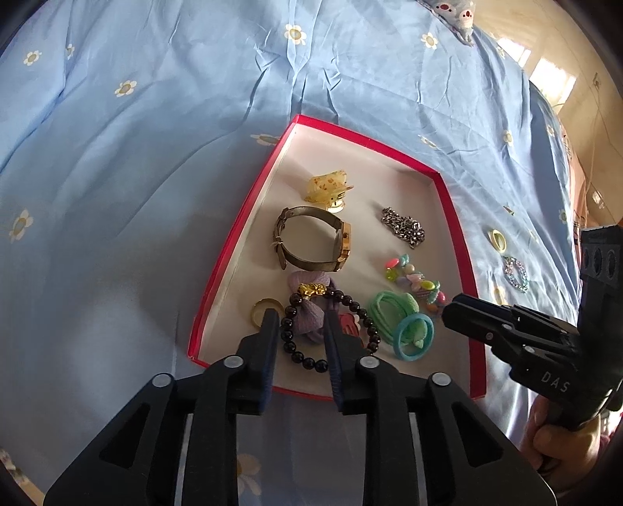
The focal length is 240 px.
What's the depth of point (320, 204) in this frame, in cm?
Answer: 21.5
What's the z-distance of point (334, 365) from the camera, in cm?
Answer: 8.1
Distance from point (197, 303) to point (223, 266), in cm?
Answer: 3.0
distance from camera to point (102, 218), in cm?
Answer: 15.8
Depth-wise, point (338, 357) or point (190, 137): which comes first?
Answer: point (338, 357)
